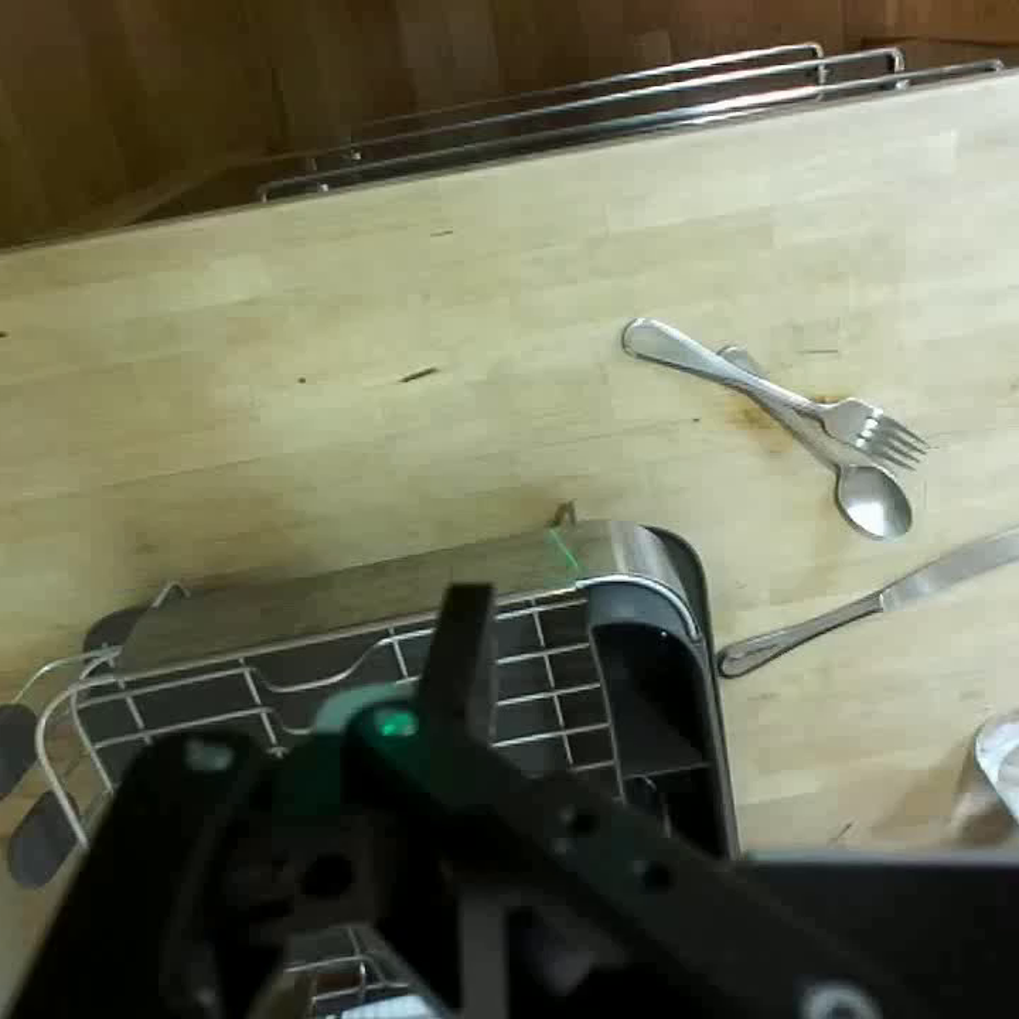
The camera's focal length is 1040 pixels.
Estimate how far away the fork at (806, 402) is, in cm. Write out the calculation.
Physical span ≈ 20.3 cm
Opposite edges: (626, 326), (924, 453)
Span in pixels = √((924 - 626)² + (453 - 326)²) = 324 px
Depth = focal length × physical span / span in pixels = 1040 × 20.3 / 324 = 65.2 cm
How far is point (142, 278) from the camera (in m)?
0.559
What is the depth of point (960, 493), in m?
0.654
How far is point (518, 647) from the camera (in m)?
0.623
